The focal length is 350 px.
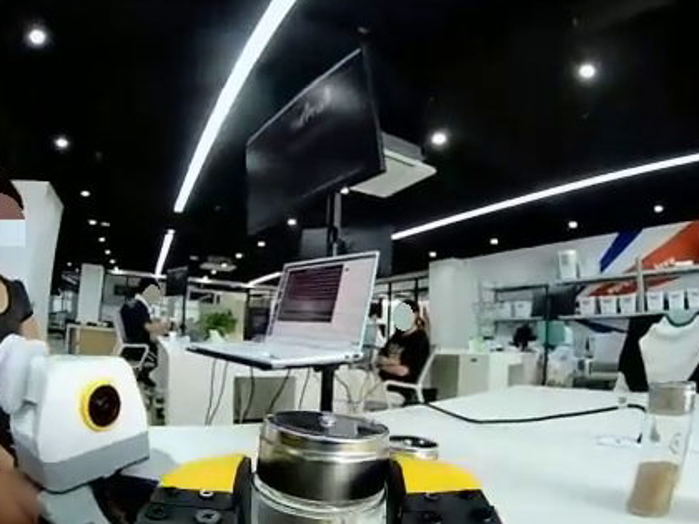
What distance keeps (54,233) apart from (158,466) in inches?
221.80

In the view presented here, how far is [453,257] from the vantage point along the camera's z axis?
5.799 metres

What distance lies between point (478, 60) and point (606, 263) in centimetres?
370.2

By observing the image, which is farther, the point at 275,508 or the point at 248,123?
the point at 248,123

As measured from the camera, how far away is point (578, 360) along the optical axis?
3533mm

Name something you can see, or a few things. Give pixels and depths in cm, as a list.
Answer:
- laptop (315, 306): 89.2 cm

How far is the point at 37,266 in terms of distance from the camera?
3240mm

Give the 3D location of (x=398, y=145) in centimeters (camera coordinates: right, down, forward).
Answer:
(46.9, -109.9, 316.5)

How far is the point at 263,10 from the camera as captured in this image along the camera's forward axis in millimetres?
1545

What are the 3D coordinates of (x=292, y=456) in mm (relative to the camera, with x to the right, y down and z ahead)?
(-16, 55, 88)

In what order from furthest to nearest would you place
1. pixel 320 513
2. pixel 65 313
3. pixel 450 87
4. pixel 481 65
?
1. pixel 65 313
2. pixel 450 87
3. pixel 481 65
4. pixel 320 513

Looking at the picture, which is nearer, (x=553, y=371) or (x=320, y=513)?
(x=320, y=513)

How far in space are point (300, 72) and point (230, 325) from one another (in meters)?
2.345

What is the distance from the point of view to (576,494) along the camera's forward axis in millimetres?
247

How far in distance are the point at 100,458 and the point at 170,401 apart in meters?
2.029

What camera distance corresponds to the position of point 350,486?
3.41 inches

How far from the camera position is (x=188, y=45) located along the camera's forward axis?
2149mm

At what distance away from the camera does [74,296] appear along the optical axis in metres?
4.914
